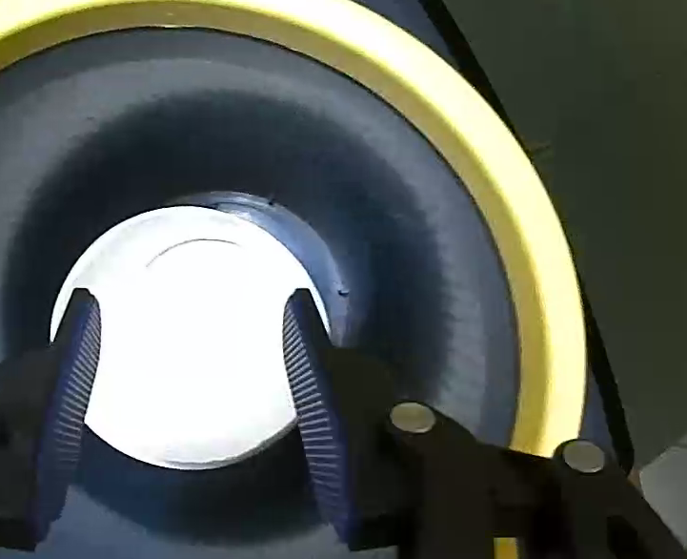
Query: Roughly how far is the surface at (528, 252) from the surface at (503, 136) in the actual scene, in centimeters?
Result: Roughly 3.0 centimeters.
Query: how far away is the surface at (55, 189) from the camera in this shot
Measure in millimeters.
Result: 163 millimeters, roughly.
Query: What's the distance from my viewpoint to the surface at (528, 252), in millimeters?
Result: I'd estimate 147 millimeters.
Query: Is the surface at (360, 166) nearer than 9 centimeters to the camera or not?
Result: Nope
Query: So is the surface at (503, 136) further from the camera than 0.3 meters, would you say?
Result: Nope
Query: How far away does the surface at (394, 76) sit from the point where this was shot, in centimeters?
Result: Looks like 14.1 centimeters.
